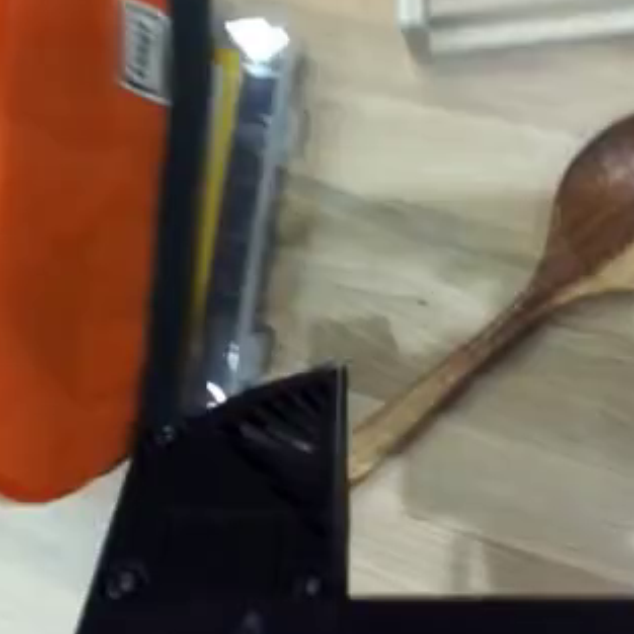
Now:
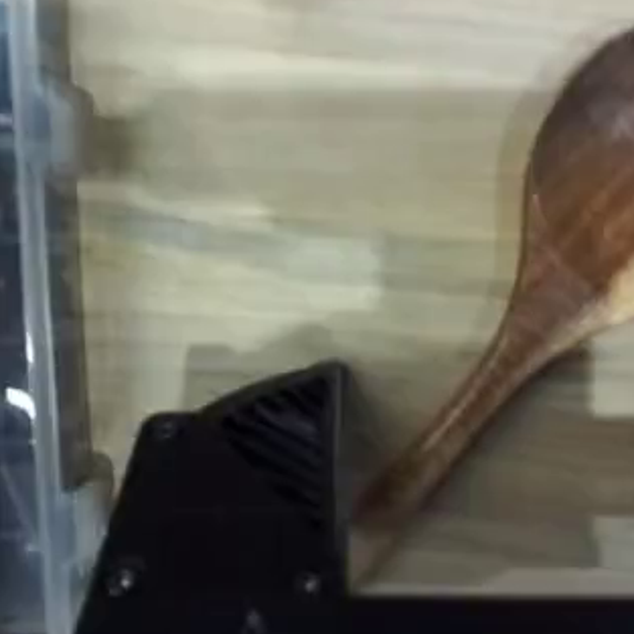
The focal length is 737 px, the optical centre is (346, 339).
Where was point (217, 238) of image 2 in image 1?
[366, 207]
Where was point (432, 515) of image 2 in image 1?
[466, 399]
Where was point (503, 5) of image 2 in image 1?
[563, 92]
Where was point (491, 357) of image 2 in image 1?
[517, 303]
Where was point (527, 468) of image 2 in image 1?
[532, 380]
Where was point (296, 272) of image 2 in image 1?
[409, 235]
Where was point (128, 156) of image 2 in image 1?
[323, 153]
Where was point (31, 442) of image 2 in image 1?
[244, 296]
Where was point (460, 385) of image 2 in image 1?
[498, 320]
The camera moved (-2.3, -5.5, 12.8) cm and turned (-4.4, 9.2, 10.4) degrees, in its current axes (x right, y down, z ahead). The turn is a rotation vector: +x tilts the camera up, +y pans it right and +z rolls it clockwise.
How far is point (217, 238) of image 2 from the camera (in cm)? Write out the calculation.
In image 1: (366, 207)
Lens distortion: small
Without the rotation = (366, 207) rotated by (4.4, -9.2, -10.4) degrees = (217, 155)
Shift in y = 155 - 238 = -83 px
Pixels from centre = 155 - 339 = -184 px
Depth = (focal length * move down - pixels from centre * move ahead) / shift = (737 * (-5.5) - (-184) * 12.8) / (-83) = (-4053.5 - (-2355.2)) / (-83) = -1698.3 / (-83) = 20.5 cm
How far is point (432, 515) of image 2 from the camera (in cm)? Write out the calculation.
In image 1: (466, 399)
Lens distortion: small
Without the rotation = (466, 399) rotated by (4.4, -9.2, -10.4) degrees = (351, 330)
Shift in y = 330 - 515 = -185 px
Pixels from centre = 330 - 339 = -9 px
Depth = (focal length * move down - pixels from centre * move ahead) / shift = (737 * (-5.5) - (-9) * 12.8) / (-185) = (-4053.5 - (-115.2)) / (-185) = -3938.3 / (-185) = 21.3 cm
